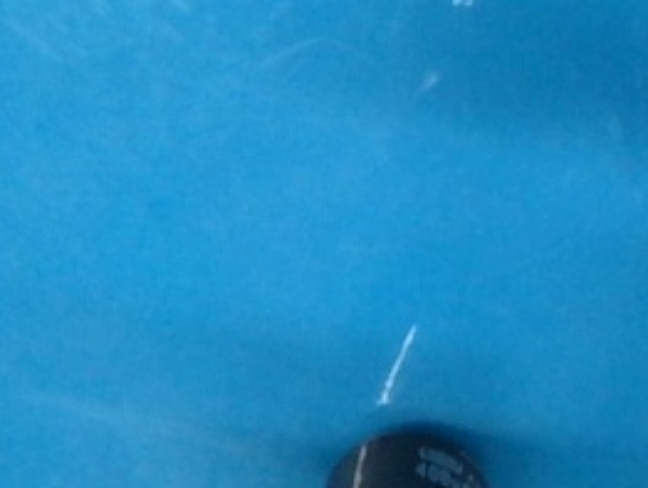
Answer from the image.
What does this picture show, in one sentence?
A scuffed blue surface with a dark, rounded object carrying faint markings partly visible at the bottom edge.
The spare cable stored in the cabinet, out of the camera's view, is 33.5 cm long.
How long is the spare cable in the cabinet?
33.5 cm
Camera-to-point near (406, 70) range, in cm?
It's about 14.9 centimeters away.
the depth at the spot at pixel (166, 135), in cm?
Maybe 16.1 centimeters.
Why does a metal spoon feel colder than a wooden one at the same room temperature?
Metal conducts heat away from your hand faster than wood does.
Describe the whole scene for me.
A plain blue surface fills nearly the whole view, with a few pale scuffs and a short white streak in the lower part. At the bottom edge, right of center, the rounded top of a dark object with faint light printing is partly cut off by the frame.
